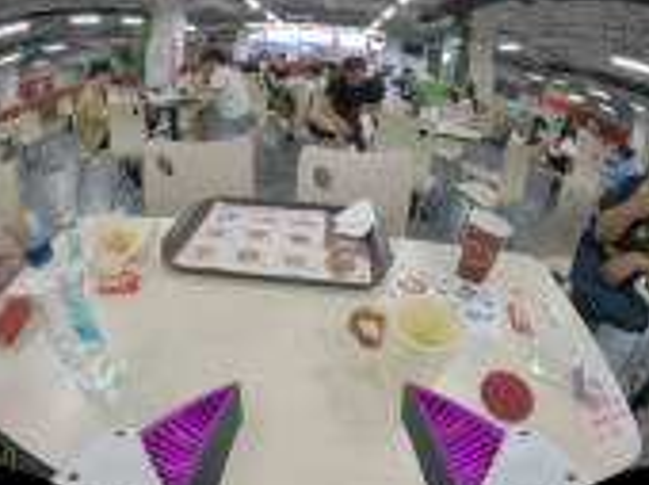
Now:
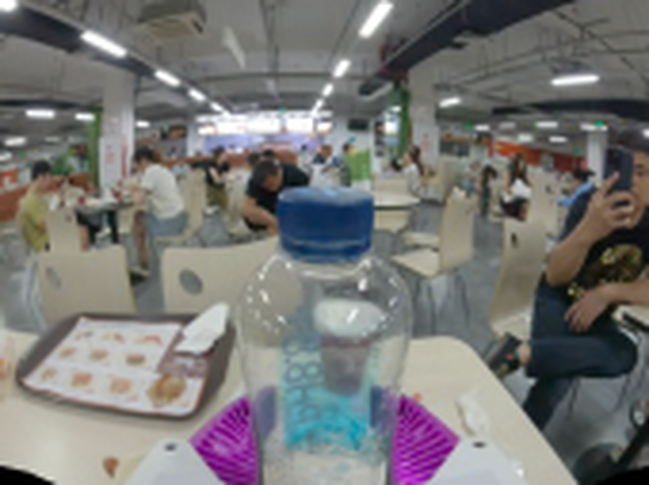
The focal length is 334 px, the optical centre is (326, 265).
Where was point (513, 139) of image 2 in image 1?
[563, 96]
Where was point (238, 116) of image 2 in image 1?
[291, 25]
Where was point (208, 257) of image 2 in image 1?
[340, 158]
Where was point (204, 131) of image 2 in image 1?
[253, 37]
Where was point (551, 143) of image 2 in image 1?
[600, 110]
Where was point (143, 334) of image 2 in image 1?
[293, 218]
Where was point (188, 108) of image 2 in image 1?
[240, 15]
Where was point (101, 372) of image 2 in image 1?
[268, 248]
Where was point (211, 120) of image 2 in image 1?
[263, 27]
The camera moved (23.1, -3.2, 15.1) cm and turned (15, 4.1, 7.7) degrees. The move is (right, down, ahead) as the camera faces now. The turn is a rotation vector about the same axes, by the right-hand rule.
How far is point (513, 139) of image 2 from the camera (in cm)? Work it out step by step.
Same point in image 1: (563, 96)
Lens distortion: too large to triangulate
Estimated depth ≈ 661.8 cm
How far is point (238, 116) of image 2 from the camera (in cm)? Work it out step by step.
Same point in image 1: (291, 25)
Lens distortion: too large to triangulate
Estimated depth ≈ 711.5 cm
